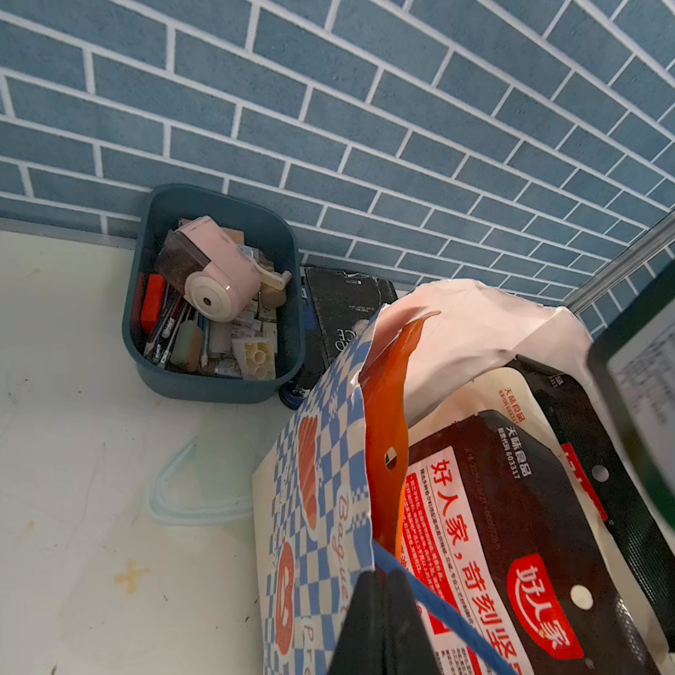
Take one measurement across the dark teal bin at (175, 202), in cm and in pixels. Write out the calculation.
Actual span ≈ 24.0 cm
Edges: (203, 400), (236, 199)
Span in the image = √((236 − 203)² + (400 − 199)²) = 204 px
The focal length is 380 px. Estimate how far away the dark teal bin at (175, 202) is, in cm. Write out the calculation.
Depth = focal length × actual span / span in the image = 380 × 24.0 / 204 = 44.7 cm
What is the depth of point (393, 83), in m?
0.400
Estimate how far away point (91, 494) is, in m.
0.319
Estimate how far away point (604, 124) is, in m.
0.505
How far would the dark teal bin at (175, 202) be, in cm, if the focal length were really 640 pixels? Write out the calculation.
Depth = focal length × actual span / span in the image = 640 × 24.0 / 204 = 75.3 cm
